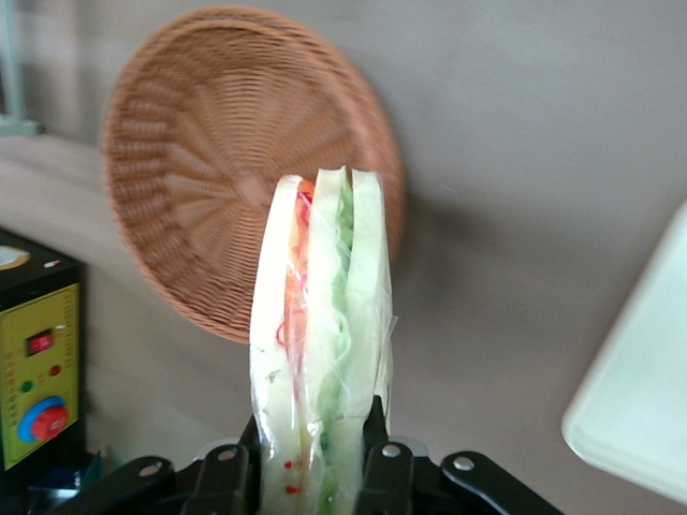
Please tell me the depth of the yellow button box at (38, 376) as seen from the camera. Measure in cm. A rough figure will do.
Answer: approx. 50 centimetres
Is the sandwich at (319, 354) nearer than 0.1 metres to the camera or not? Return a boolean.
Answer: false
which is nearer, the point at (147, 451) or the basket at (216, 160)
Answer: the basket at (216, 160)
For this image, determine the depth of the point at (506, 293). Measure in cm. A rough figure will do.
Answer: approx. 37 centimetres
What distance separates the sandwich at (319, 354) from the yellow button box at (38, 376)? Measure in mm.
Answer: approx. 518 millimetres
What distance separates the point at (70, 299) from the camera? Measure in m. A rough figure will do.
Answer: approx. 0.51 metres
